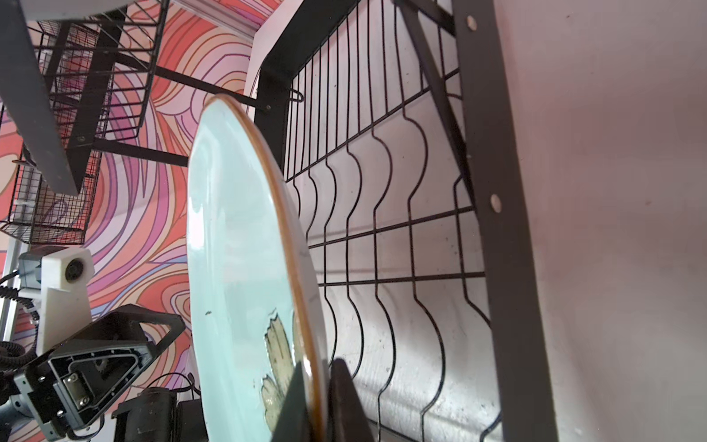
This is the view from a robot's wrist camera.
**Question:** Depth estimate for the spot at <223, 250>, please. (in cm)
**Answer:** That's 18.0 cm.

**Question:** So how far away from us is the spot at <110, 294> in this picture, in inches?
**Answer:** Depth: 25.3 in.

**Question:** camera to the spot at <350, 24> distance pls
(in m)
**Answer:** About 0.329 m.

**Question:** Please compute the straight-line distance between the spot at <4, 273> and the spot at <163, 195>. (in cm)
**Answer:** Straight line: 31.6 cm.

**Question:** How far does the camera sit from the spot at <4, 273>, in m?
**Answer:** Around 0.505 m.

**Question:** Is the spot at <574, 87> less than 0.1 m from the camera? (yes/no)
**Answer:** no

